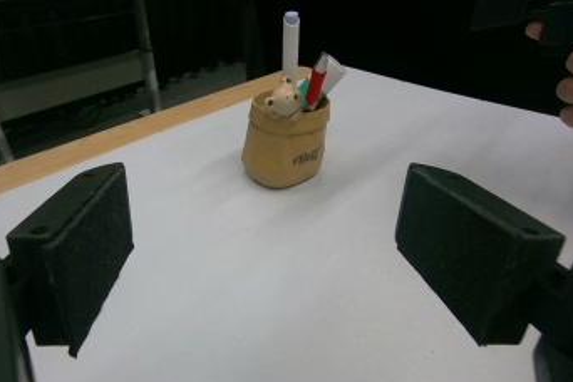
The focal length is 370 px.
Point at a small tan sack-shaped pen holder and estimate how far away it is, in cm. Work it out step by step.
Location: (282, 151)
Edges: (246, 135), (324, 147)
Size in the image = sqrt((324 - 246)^2 + (147 - 135)^2) = 79 px
True size ≈ 7.8 cm
Distance = focal length * true size / size in the image = 370 * 7.8 / 79 = 36.5 cm
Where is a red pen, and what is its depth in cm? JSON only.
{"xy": [322, 62], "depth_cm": 27.7}
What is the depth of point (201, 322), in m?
0.244
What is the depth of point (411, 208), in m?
0.104
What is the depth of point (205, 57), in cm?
262.7
